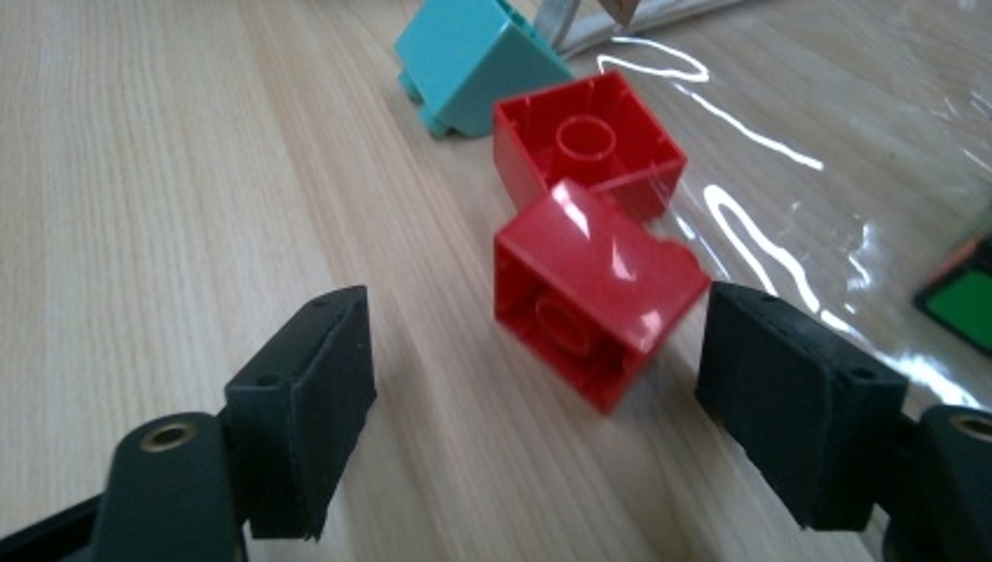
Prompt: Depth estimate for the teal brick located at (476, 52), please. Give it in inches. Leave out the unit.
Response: 4.7

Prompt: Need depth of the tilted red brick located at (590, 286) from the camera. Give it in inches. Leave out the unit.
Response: 3.2

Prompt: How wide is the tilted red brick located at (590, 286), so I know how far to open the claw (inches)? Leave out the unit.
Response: 1.2

